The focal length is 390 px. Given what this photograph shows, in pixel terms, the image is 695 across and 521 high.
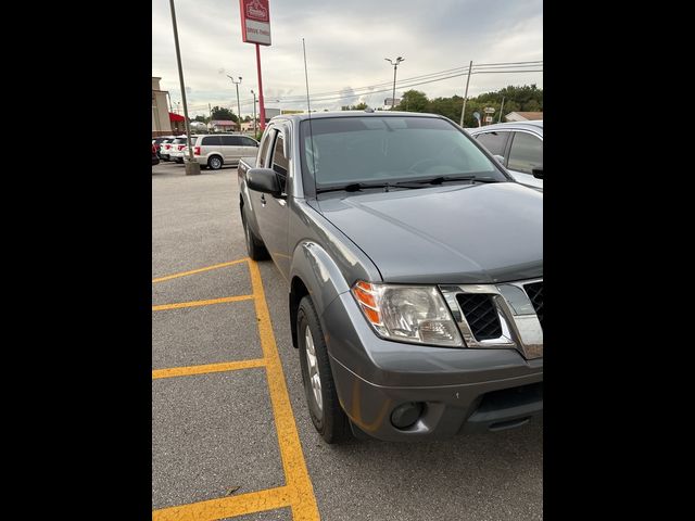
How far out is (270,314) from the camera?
12.6 feet

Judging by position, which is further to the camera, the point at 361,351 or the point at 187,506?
the point at 187,506

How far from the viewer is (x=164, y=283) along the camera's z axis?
474 cm

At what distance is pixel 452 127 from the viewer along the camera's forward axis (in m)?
3.35

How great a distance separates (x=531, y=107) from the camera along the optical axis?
69.5m

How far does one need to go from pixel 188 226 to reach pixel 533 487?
7382 millimetres

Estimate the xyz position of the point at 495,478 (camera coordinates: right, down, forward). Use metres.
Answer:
(0.72, 1.06, 1.92)

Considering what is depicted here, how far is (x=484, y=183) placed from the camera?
2676 mm

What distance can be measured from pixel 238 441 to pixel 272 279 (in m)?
2.64

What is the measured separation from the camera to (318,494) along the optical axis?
187 centimetres

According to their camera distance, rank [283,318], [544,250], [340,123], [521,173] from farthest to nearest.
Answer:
[521,173]
[283,318]
[340,123]
[544,250]

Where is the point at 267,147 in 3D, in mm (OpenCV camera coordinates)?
(-829, -1179, 4094)

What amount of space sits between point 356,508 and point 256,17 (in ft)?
90.4

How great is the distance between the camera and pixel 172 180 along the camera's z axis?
16.4 metres

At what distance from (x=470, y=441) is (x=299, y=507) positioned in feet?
3.18

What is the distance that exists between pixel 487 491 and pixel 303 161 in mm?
2209

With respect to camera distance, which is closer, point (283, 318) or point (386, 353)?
point (386, 353)

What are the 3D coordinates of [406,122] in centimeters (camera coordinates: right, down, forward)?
(48, -112, 320)

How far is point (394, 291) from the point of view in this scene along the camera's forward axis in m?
1.56

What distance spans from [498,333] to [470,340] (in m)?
0.12

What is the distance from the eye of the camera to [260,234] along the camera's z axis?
14.3 ft

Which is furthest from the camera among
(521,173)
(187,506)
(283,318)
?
(521,173)

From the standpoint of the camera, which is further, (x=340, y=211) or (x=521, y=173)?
(x=521, y=173)
